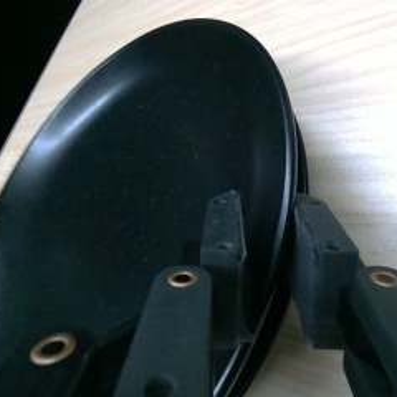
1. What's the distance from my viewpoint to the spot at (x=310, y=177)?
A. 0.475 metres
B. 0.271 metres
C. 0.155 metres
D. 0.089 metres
C. 0.155 metres
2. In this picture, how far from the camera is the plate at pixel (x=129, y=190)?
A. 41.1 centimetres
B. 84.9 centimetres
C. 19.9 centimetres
C. 19.9 centimetres
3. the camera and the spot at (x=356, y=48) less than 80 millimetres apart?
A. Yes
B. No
B. No
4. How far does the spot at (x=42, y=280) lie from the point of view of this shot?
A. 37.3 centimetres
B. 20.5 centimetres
B. 20.5 centimetres
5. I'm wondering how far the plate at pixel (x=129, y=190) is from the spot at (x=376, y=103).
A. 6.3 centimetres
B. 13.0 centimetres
B. 13.0 centimetres
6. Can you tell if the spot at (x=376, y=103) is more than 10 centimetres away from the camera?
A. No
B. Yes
B. Yes
